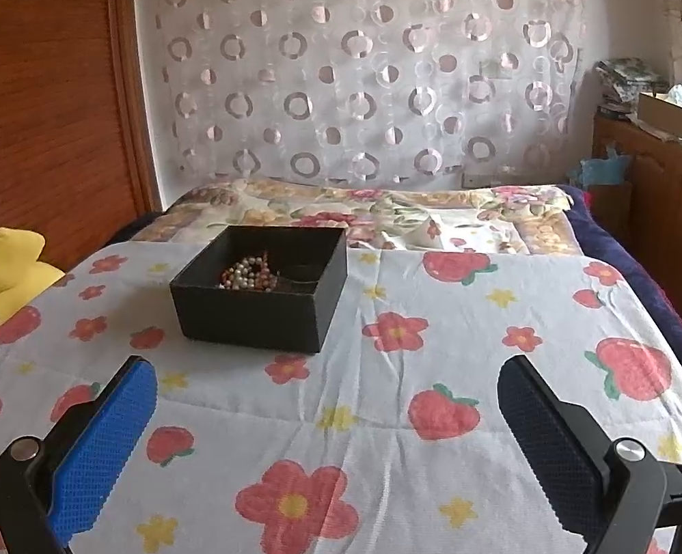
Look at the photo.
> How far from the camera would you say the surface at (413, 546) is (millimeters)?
Around 188 millimeters
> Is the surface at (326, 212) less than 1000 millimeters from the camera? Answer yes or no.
No
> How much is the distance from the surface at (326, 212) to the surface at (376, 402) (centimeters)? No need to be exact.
Around 110 centimeters
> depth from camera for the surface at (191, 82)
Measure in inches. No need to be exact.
Around 79 inches
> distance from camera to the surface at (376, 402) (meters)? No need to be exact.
Around 0.29 meters
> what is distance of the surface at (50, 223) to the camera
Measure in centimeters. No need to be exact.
Around 93 centimeters
